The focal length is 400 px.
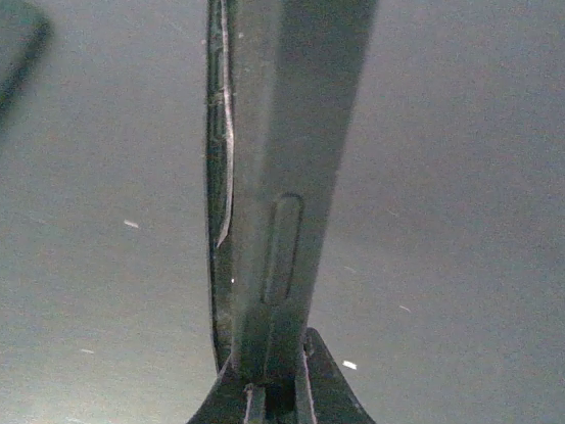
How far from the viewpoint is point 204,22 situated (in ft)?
0.971

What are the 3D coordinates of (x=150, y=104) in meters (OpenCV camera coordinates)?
(-0.093, -0.076, 0.279)

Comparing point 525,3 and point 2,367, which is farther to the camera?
point 525,3

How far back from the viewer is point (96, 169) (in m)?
0.267

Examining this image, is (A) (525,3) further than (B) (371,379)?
Yes

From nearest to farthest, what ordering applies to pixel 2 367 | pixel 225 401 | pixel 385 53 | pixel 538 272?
1. pixel 225 401
2. pixel 2 367
3. pixel 538 272
4. pixel 385 53

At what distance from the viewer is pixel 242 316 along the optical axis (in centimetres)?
6.5

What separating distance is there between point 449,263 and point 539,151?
110 mm

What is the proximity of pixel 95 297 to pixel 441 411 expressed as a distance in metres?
0.228

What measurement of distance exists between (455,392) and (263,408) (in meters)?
0.230

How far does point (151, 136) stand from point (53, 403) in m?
0.179

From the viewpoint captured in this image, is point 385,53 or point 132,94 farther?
point 385,53

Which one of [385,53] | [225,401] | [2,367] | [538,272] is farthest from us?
[385,53]

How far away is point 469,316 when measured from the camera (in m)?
0.263

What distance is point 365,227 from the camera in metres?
0.270

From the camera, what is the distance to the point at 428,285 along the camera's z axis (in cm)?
26.5

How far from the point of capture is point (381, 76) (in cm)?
29.6

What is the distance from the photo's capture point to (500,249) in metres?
0.274

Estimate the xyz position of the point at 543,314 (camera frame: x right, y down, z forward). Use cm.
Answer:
(17.1, 6.7, 26.7)

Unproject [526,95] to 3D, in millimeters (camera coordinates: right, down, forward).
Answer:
(181, -87, 301)

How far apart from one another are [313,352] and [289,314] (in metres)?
0.020

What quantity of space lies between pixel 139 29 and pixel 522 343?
13.54 inches

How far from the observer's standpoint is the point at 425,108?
0.293 metres
